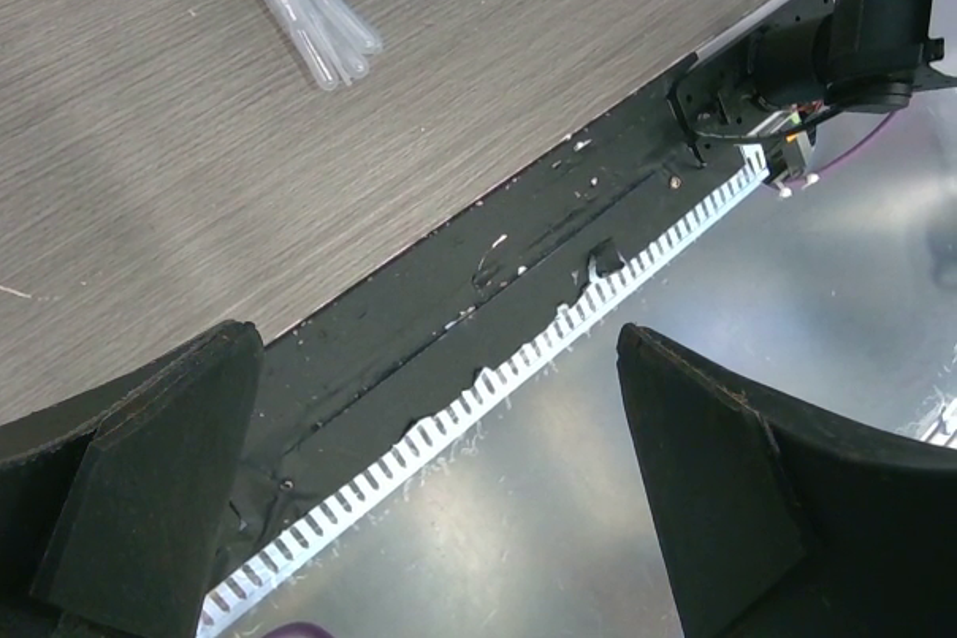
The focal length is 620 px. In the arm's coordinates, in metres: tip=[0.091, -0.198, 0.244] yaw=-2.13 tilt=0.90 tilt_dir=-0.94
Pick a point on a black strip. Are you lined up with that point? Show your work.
Black strip: pixel (381, 360)
Spot straight below the gripper: (267, 269)
Gap right in the image ≈ 0.069 m
Gap up in the image ≈ -0.059 m
Image right, in the arm's axes = (cos(yaw), sin(yaw)) = (cos(-2.13), sin(-2.13)) = (-0.531, -0.848)
Image up, in the arm's axes = (-sin(yaw), cos(yaw)) = (0.848, -0.531)
Move = gap right × image right + gap up × image up = 0.069 × (-0.531, -0.848) + (-0.059) × (0.848, -0.531) = (-0.087, -0.027) m
New position = tip + move = (0.091, -0.198) + (-0.087, -0.027) = (0.004, -0.225) m
Distance to move = √((-0.087)² + (-0.027)²) = 0.091 m
Lined up (within 0.02 m)? 0.091 ≥ 0.02, so no
